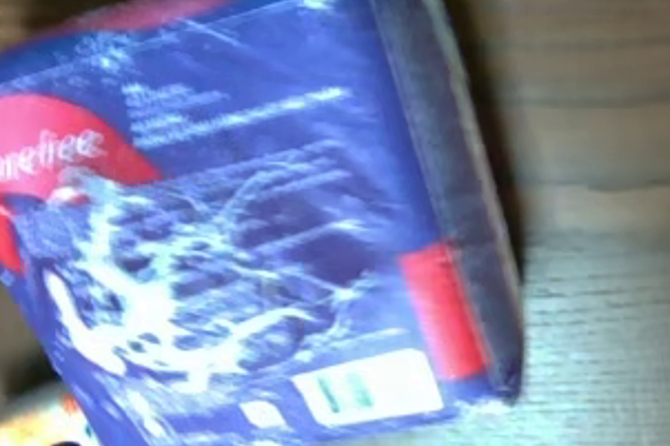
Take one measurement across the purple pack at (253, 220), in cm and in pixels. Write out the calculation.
True span ~ 12.5 cm
Edges: (7, 286), (481, 159)
Span in the image = sqrt((481 - 7)**2 + (286 - 159)**2) = 491 px
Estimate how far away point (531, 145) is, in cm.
21.2
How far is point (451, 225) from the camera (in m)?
0.17
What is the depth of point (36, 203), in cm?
17.1
